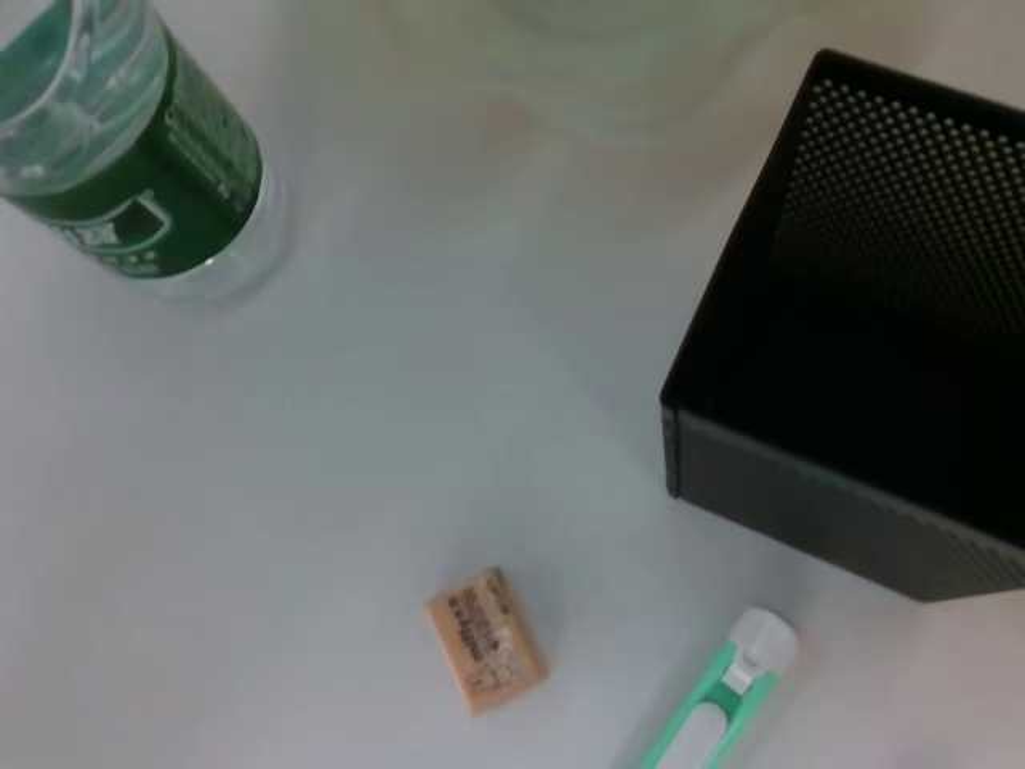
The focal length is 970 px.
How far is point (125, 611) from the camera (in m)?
0.278
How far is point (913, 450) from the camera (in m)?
0.255
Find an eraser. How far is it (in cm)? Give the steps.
Pixel: (478, 617)
Endpoints: (461, 583), (512, 697)
Apparent size = sqrt((512 - 461)^2 + (697 - 583)^2) = 125 px
True size: about 3.1 cm
Depth = focal length * true size / apparent size = 970 * 3.1 / 125 = 24.1 cm
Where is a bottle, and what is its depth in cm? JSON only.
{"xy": [125, 152], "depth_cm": 22.5}
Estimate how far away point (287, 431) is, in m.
0.285
